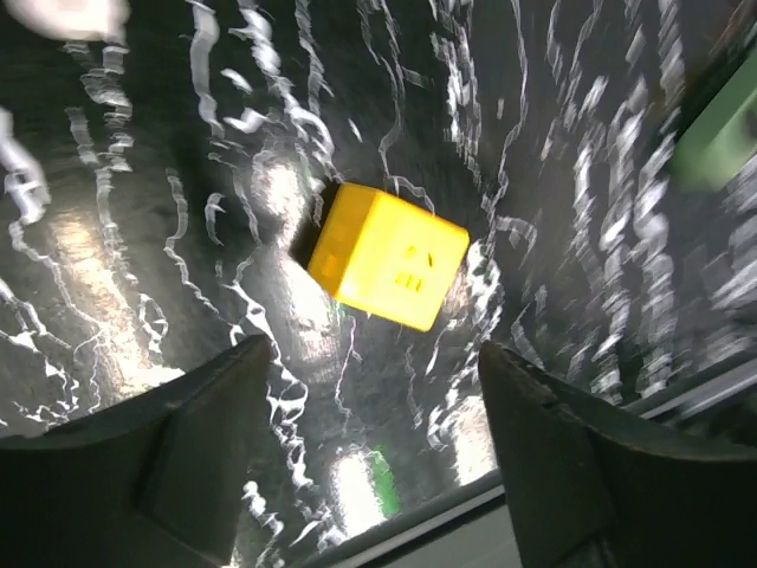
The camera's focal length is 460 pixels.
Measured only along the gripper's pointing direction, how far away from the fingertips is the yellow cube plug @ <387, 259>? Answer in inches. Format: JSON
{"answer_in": 3.2}
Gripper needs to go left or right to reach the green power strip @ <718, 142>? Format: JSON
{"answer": "right"}
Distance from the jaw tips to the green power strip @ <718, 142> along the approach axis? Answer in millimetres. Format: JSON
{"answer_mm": 236}
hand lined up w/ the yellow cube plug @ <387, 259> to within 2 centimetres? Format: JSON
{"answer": false}
